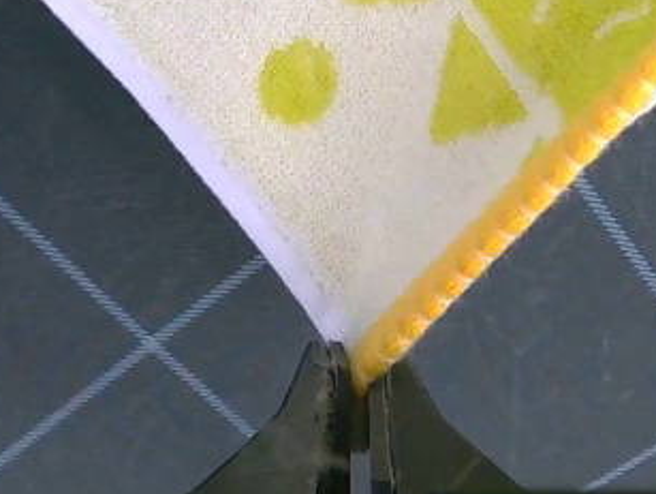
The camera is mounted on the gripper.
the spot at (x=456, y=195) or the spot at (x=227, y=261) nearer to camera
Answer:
spot at (x=456, y=195)
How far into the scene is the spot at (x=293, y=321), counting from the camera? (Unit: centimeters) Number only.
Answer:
20.5
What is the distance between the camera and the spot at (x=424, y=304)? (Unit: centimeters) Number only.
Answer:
12.9
